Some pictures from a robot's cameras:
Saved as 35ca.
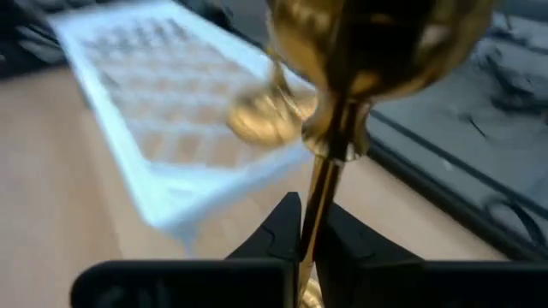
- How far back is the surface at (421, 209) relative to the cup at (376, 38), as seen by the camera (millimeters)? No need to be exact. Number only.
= 257
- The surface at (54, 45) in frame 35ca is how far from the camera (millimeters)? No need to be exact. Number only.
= 583
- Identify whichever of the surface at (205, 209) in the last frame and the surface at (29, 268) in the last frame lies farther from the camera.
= surface at (29, 268) in the last frame
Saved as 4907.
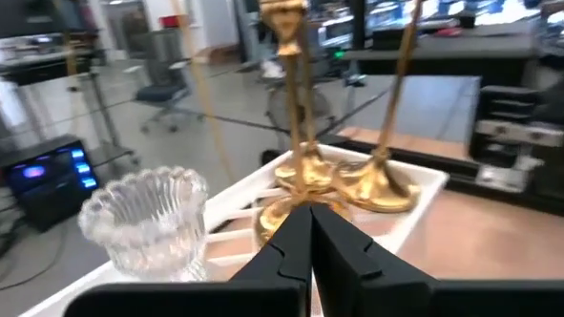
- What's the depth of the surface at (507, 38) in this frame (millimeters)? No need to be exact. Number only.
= 786
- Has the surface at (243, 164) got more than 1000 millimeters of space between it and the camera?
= yep
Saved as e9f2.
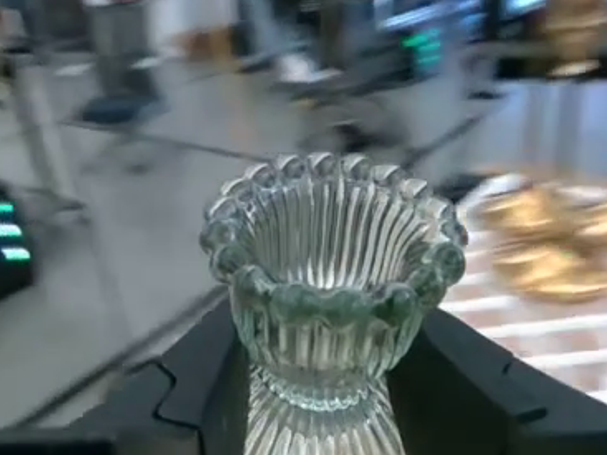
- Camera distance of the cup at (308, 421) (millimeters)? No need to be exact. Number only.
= 92
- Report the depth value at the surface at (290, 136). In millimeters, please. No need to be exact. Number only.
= 3722
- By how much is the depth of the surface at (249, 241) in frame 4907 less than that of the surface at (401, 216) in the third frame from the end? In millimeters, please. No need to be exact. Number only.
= 96
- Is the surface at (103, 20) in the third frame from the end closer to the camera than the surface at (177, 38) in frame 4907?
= yep
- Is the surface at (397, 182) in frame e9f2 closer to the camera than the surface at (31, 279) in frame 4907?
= yep
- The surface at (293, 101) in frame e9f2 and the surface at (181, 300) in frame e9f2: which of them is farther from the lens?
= surface at (293, 101) in frame e9f2
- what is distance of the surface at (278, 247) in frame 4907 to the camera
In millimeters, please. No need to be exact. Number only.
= 71
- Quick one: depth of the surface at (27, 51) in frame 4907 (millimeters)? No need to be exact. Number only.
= 2006
